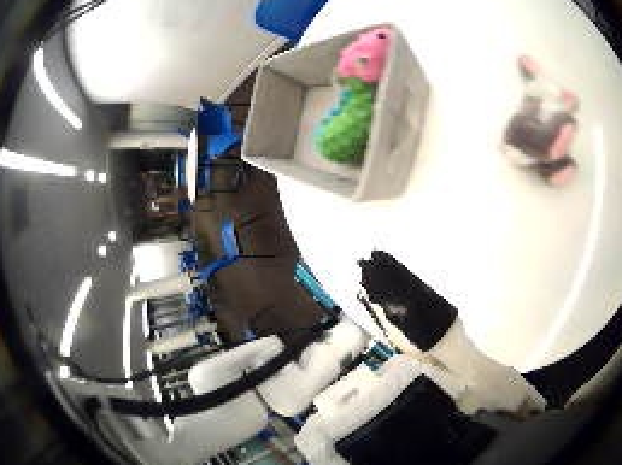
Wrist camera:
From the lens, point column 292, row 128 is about 17.3in away.
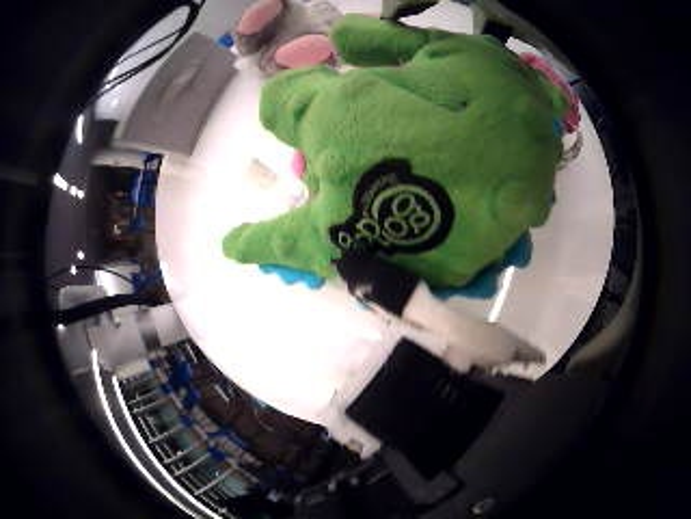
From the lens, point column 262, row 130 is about 5.1in away.
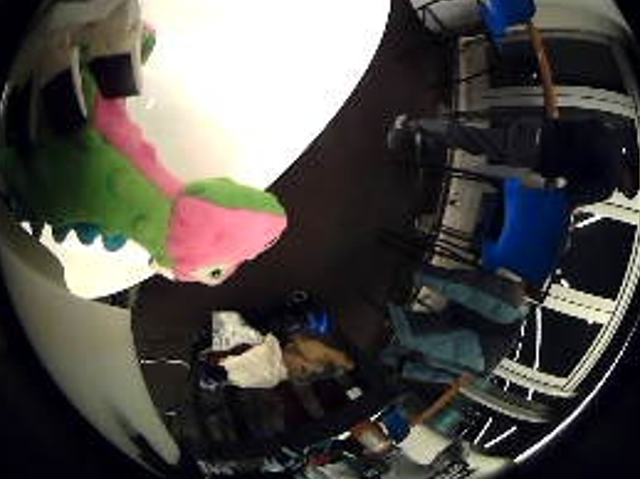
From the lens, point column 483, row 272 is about 30.1in away.
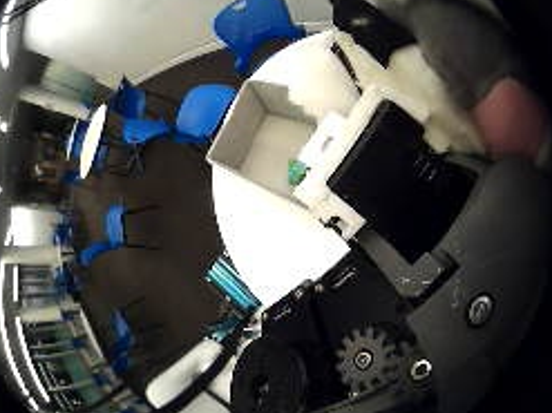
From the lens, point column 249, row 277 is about 19.2in away.
